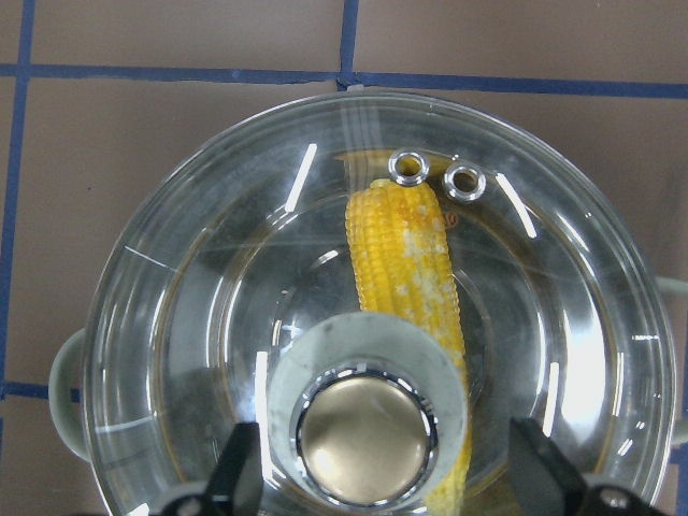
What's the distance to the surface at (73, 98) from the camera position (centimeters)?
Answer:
about 36.7 cm
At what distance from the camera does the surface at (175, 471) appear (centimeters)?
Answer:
about 23.0 cm
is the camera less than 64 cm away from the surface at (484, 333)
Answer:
yep
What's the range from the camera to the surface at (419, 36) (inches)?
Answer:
about 13.5 in
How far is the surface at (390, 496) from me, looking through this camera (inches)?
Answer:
about 5.9 in
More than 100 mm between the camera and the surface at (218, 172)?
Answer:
yep
